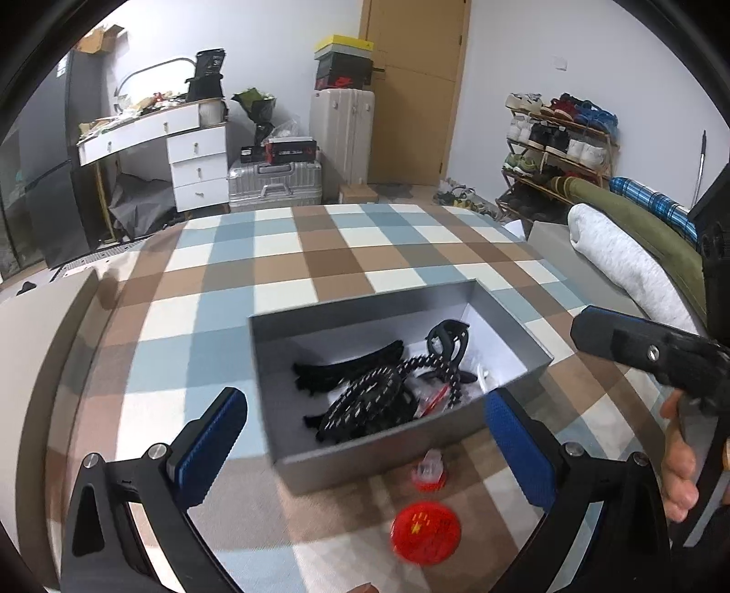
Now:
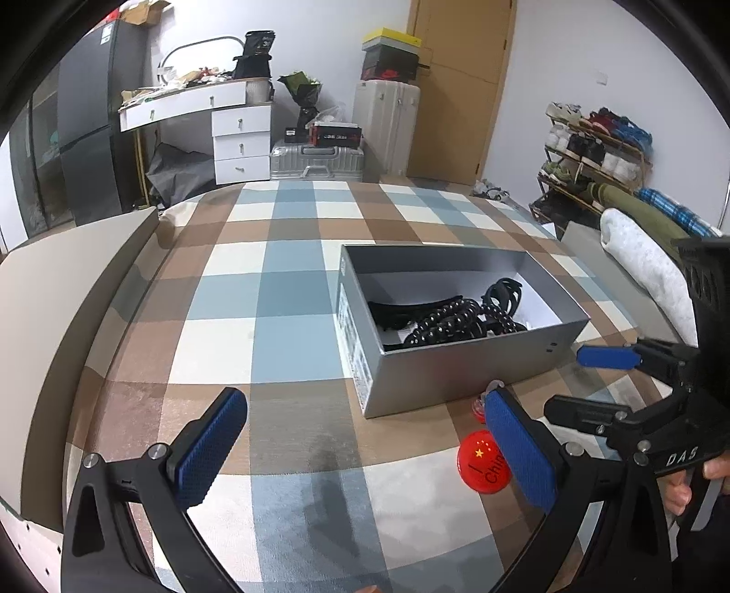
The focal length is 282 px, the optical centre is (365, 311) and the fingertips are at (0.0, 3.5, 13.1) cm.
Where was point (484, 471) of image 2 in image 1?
[423, 543]
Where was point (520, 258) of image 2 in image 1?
[470, 289]
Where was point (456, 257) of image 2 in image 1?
[391, 303]
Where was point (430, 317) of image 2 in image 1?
[356, 384]
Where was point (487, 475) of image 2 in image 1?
[428, 547]
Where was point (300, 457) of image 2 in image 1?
[231, 536]
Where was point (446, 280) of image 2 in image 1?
[382, 327]
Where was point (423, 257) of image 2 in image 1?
[352, 310]
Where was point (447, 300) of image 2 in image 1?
[382, 351]
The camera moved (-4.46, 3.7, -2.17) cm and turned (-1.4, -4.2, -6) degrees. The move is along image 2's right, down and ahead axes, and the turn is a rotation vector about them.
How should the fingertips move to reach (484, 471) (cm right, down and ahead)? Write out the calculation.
Same point in image 1: (423, 543)
Lens distortion: too large to triangulate
Depth: about 13.8 cm
Right of the camera: about 7.1 cm
Down from the camera: about 9.6 cm
From the fingertips = (right, down, depth) - fingertips = (7.1, 9.6, 13.8) - (0.0, 3.5, 13.1) = (7.1, 6.1, 0.7) cm
Would the fingertips close on that exact spot? no
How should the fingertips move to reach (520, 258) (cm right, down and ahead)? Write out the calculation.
Same point in image 1: (470, 289)
Lens distortion: too large to triangulate
Depth: about 24.2 cm
Right of the camera: about 15.2 cm
Down from the camera: about -5.2 cm
From the fingertips = (right, down, depth) - fingertips = (15.2, -5.2, 24.2) - (0.0, 3.5, 13.1) = (15.2, -8.7, 11.1) cm
Would the fingertips close on that exact spot? no
